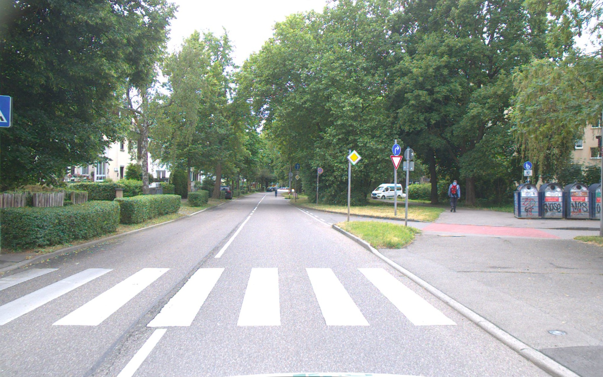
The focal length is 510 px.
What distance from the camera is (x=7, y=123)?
10.1 metres

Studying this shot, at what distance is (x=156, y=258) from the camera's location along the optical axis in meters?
10.7

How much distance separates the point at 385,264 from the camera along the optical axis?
1028 cm

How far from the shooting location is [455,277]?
860cm

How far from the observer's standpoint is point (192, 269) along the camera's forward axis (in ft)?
30.9

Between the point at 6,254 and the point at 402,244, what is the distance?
29.0ft

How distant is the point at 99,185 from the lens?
115ft

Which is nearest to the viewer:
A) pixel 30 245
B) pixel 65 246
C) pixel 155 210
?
pixel 30 245

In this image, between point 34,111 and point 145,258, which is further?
point 34,111

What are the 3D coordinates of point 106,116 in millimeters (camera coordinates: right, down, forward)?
(-6049, -1994, 15375)

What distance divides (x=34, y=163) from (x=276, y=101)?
29.9m

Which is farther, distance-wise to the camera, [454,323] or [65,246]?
[65,246]

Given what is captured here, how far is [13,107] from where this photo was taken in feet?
33.3

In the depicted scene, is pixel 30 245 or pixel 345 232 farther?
pixel 345 232

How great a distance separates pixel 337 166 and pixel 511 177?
61.8 feet

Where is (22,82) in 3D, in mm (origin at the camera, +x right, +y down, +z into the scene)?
(-6903, -2394, 12336)

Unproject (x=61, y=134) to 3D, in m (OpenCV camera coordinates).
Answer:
(-5.97, -1.19, 12.39)

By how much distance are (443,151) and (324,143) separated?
9.63m

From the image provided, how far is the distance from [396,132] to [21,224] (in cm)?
3067

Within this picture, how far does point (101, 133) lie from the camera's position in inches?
514

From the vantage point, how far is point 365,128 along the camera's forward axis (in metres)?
42.0

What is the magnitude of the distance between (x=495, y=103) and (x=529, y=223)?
11010 mm

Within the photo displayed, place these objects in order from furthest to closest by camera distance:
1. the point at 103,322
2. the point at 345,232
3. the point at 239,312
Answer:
the point at 345,232 → the point at 239,312 → the point at 103,322
